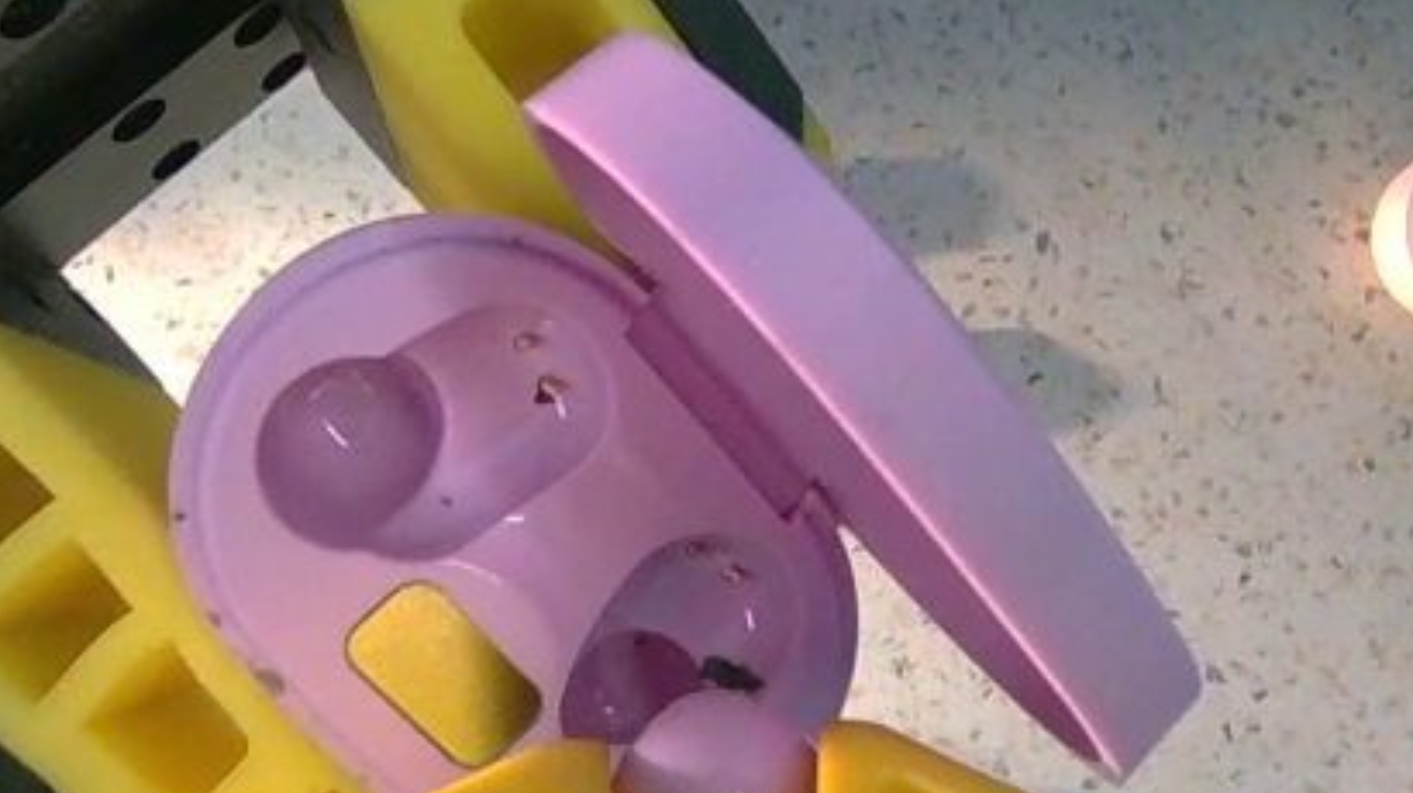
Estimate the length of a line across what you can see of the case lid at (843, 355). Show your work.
Real size ≈ 5.1 cm
Edge pixels: (587, 59), (1167, 729)
Apparent size = √((1167 − 587)² + (729 − 59)²) = 886 px
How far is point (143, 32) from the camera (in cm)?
13.3
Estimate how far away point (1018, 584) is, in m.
0.07
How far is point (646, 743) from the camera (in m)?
0.09
